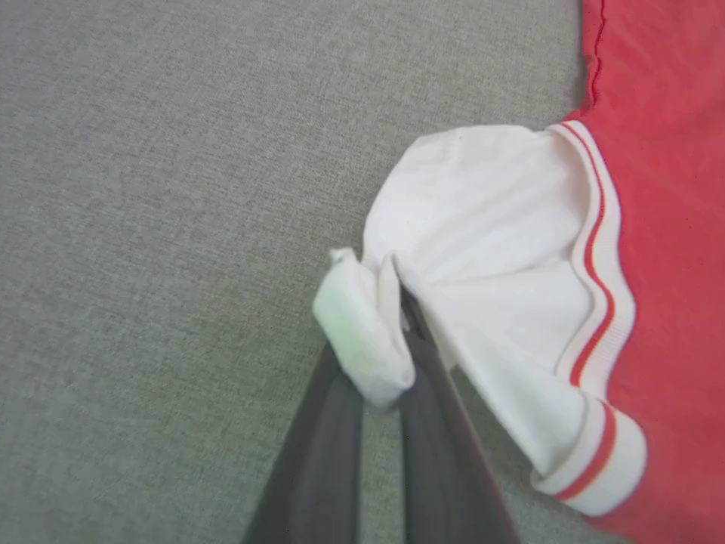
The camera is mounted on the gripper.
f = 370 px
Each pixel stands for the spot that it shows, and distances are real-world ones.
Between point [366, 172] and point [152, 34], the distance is 12.1 cm.
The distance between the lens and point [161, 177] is 13.6 cm.
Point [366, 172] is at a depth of 14.4 cm.
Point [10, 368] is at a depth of 11.5 cm.
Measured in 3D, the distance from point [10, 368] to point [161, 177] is 7.9 cm.
